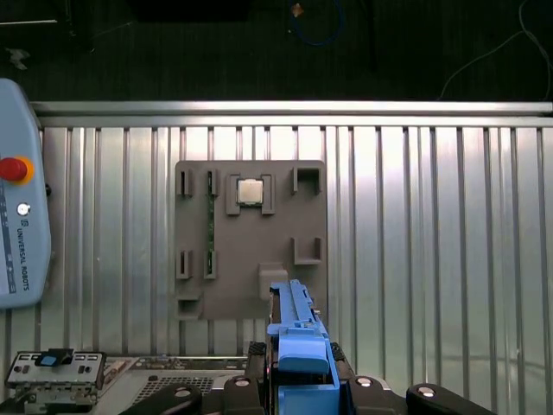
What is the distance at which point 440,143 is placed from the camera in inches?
19.30

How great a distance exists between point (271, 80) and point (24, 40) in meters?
0.95

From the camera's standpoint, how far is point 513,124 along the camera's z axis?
493 mm

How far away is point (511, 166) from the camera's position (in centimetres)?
49.3

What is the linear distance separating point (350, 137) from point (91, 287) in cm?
42.0

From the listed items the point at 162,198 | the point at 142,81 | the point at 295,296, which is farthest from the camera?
the point at 142,81

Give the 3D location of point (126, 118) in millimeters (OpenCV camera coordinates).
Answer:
(-211, -131, 478)

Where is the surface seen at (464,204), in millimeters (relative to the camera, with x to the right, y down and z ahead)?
(270, -10, 487)

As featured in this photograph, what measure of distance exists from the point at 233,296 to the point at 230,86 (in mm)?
1024

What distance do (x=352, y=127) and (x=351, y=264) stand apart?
194mm

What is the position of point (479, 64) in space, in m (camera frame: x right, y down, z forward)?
(0.802, -0.582, 1.338)

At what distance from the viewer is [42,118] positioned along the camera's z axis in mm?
475

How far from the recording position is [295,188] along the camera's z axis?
439 mm

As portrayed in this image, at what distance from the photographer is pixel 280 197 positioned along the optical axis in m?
0.47

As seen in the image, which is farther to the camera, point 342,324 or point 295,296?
point 342,324

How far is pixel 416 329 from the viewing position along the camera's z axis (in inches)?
18.82

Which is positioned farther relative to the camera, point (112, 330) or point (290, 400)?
point (112, 330)

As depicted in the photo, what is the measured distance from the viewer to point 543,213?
1.610 feet

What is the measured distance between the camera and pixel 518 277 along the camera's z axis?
0.48 meters

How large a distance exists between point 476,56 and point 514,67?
0.528 ft

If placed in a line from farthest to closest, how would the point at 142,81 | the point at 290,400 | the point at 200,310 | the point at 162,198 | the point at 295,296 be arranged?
the point at 142,81 → the point at 162,198 → the point at 200,310 → the point at 295,296 → the point at 290,400

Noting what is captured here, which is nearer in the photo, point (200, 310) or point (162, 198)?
point (200, 310)

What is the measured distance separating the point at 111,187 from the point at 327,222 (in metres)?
0.31
